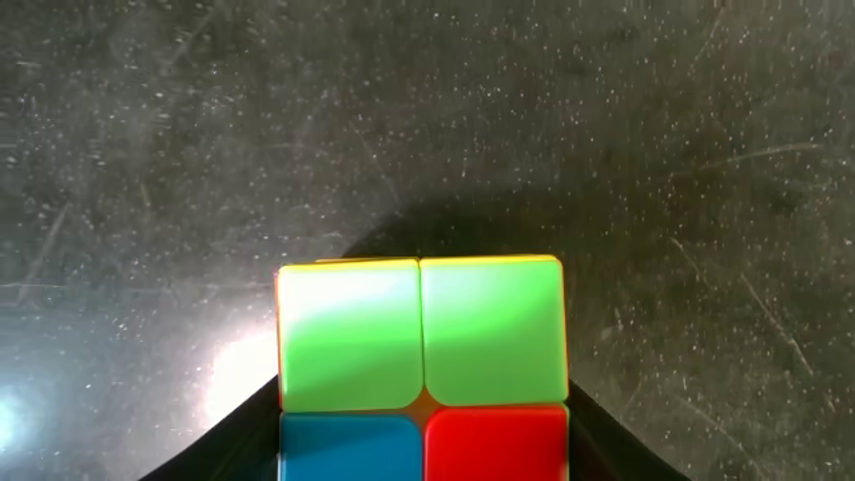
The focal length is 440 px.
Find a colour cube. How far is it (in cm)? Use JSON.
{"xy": [422, 340], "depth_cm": 7.8}
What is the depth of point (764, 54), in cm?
12.9
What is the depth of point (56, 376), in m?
0.129
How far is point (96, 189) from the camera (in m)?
0.131
